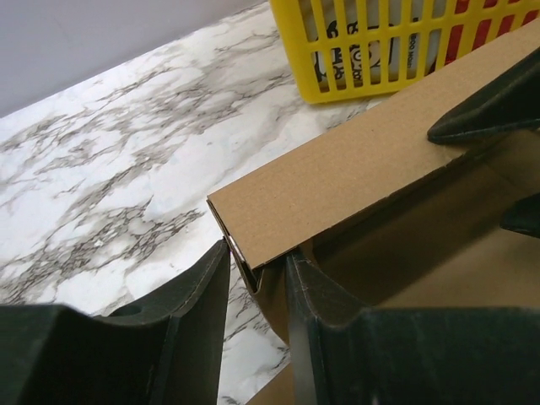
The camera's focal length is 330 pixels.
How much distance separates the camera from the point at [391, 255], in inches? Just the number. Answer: 8.2
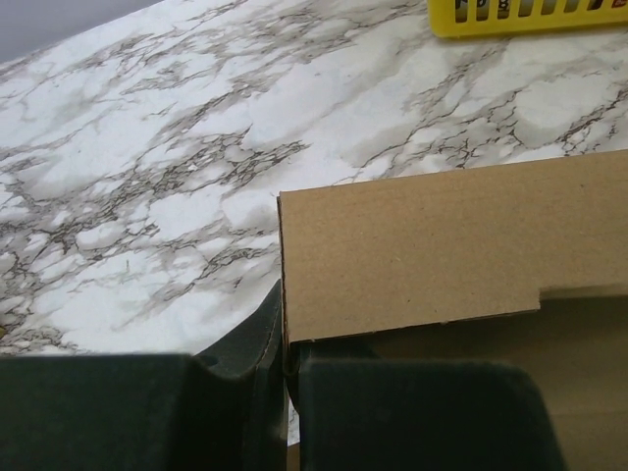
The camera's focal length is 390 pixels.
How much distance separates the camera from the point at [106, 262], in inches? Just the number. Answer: 10.4
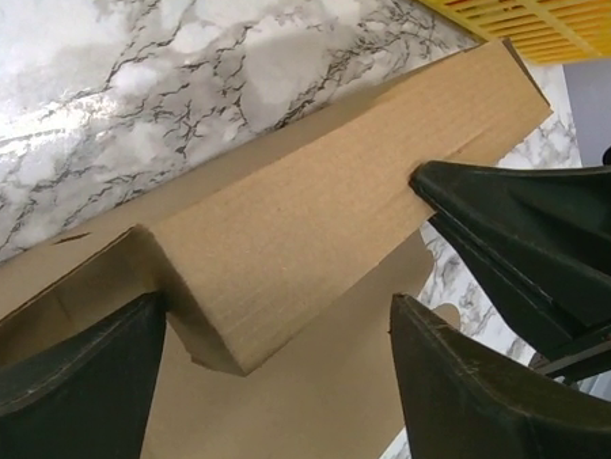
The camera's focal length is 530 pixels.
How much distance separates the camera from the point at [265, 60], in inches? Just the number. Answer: 10.9
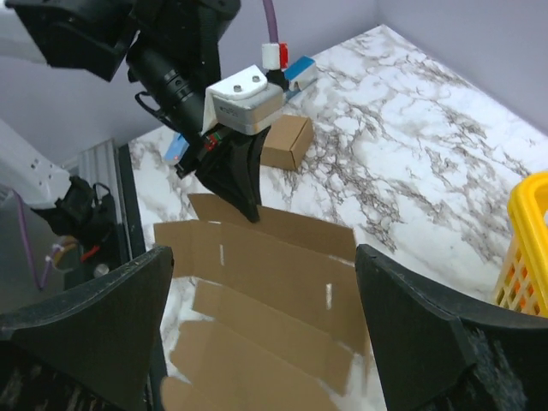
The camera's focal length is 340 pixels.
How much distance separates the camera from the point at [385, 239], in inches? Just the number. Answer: 20.5
